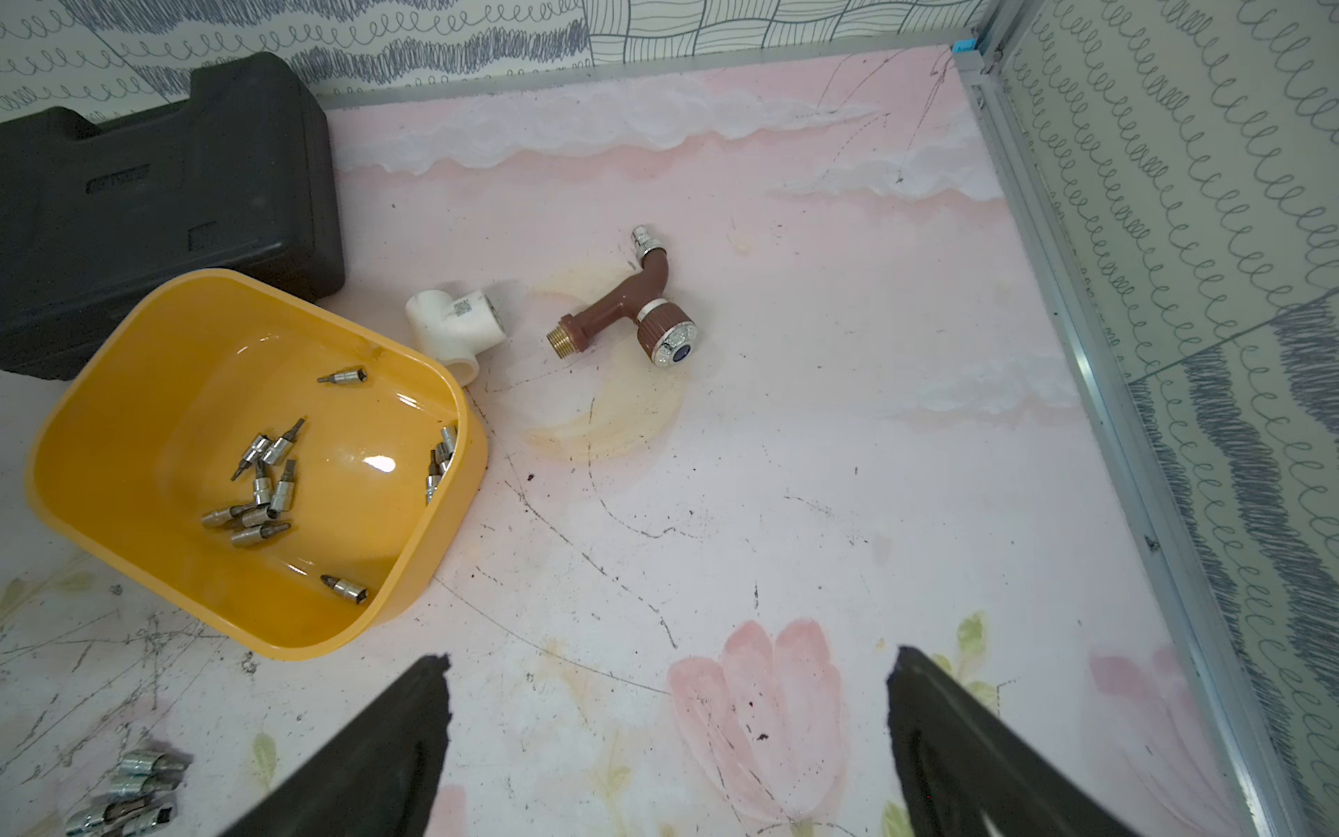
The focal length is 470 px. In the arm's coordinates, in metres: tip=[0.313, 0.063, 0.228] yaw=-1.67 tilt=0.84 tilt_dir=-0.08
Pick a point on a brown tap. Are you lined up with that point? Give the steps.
Brown tap: pixel (667, 333)
Where the gripper would land, going straight down: (672, 629)
Error right in the picture ≈ -0.003 m
Error up in the picture ≈ 0.171 m
Picture right, in the arm's axes = (cos(yaw), sin(yaw)) = (cos(-1.67), sin(-1.67)) = (-0.099, -0.995)
Picture up, in the arm's axes = (-sin(yaw), cos(yaw)) = (0.995, -0.099)
Move = error right × picture right + error up × picture up = -0.003 × (-0.099, -0.995) + 0.171 × (0.995, -0.099) = (0.170, -0.014) m
New position = tip + move = (0.313, 0.063) + (0.170, -0.014) = (0.483, 0.049) m
Length of the move = √(0.170² + (-0.014)²) = 0.171 m
Lined up (within 0.02 m)? 0.171 ≥ 0.02, so no
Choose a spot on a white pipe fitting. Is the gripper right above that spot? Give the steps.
White pipe fitting: pixel (457, 329)
Where the gripper would land, going straight down: (672, 629)
Error right in the picture ≈ -0.146 m
Error up in the picture ≈ 0.176 m
Picture right, in the arm's axes = (cos(yaw), sin(yaw)) = (cos(-1.67), sin(-1.67)) = (-0.099, -0.995)
Picture up, in the arm's axes = (-sin(yaw), cos(yaw)) = (0.995, -0.099)
Move = error right × picture right + error up × picture up = -0.146 × (-0.099, -0.995) + 0.176 × (0.995, -0.099) = (0.190, 0.128) m
New position = tip + move = (0.313, 0.063) + (0.190, 0.128) = (0.503, 0.191) m
Length of the move = √(0.190² + 0.128²) = 0.229 m
Lined up (within 0.02 m)? 0.229 ≥ 0.02, so no
